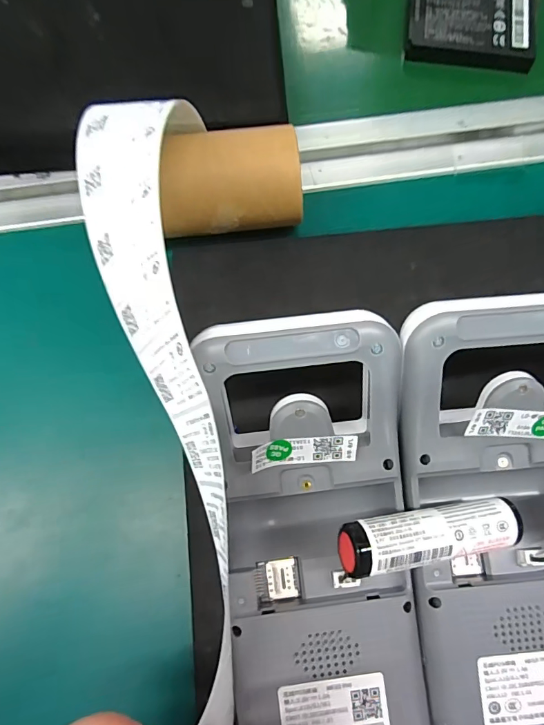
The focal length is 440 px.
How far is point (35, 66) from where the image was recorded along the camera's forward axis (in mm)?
239

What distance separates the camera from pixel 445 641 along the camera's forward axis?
14.9 centimetres

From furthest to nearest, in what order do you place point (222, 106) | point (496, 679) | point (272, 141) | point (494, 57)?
point (494, 57) → point (222, 106) → point (272, 141) → point (496, 679)

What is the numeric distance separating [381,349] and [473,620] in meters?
0.108

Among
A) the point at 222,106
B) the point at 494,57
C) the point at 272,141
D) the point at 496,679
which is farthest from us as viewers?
the point at 494,57

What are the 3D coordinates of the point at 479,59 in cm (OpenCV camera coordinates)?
(12.3, -17.6, 26.5)

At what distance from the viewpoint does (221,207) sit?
21.0cm

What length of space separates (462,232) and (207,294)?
0.426ft

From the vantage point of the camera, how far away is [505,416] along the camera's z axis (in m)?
0.151

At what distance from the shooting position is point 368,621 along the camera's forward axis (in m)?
0.153

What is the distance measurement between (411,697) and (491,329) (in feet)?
0.448

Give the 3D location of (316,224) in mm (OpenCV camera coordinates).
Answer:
(25, -72, 238)

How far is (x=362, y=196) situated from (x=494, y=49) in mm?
121

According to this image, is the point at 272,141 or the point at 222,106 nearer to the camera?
the point at 272,141

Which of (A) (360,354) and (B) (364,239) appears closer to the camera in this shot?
(A) (360,354)

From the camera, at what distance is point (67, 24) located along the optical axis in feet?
0.795

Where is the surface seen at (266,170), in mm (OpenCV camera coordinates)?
(-2, -83, 202)

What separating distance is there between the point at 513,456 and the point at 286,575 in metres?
0.102

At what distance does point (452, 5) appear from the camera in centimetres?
27.1

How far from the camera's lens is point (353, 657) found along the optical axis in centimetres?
15.0

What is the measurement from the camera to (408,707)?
0.146 metres

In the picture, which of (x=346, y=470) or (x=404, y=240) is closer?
(x=346, y=470)

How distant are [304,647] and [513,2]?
1.192 ft
